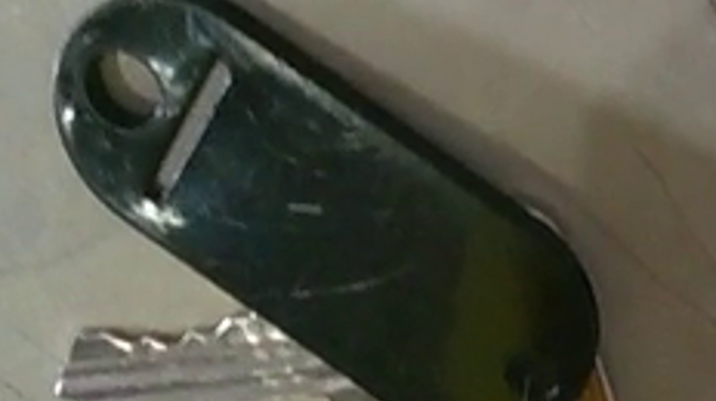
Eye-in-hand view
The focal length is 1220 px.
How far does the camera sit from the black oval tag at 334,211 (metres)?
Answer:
0.094 metres or so.
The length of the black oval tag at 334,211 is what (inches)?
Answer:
About 1.9 inches.
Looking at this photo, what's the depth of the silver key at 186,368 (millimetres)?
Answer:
110 millimetres from the camera.
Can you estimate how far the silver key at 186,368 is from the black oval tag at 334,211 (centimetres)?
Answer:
About 2.8 centimetres, straight-line.
